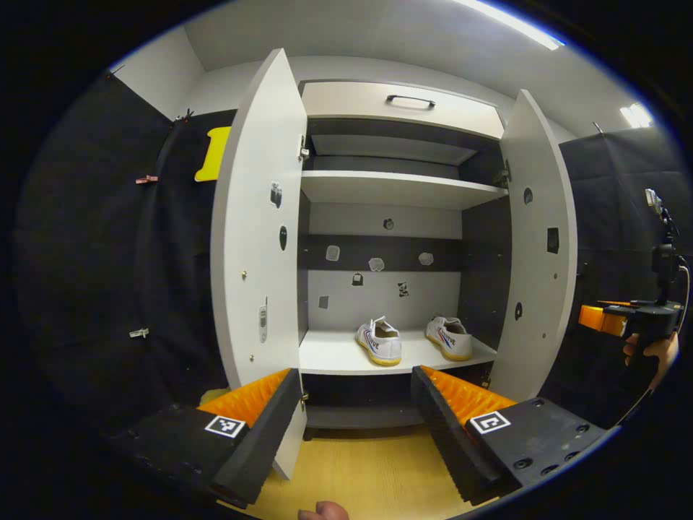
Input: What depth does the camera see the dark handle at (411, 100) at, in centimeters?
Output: 42.1 cm
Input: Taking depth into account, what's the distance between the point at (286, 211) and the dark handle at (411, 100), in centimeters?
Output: 44.2 cm
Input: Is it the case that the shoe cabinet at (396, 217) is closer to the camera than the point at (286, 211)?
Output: no
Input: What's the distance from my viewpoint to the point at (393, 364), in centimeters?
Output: 44.6 cm
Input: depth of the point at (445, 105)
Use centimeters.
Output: 42.1 cm
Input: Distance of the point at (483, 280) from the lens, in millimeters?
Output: 556 mm
